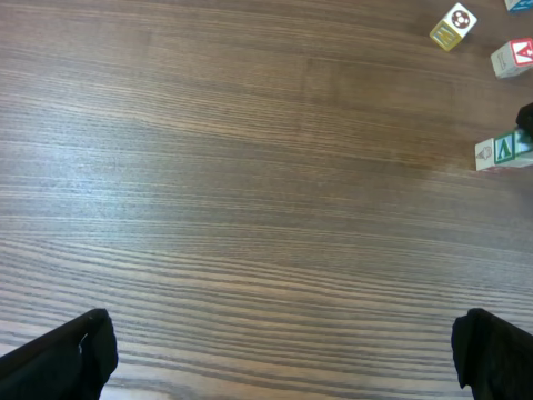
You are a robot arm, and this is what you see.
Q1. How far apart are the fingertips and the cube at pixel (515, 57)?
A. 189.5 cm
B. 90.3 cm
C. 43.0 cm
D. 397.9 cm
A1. C

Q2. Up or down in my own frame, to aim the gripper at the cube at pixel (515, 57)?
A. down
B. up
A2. B

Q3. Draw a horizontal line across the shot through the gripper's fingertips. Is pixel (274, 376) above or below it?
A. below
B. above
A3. A

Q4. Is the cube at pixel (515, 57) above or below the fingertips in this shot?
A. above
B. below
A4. A

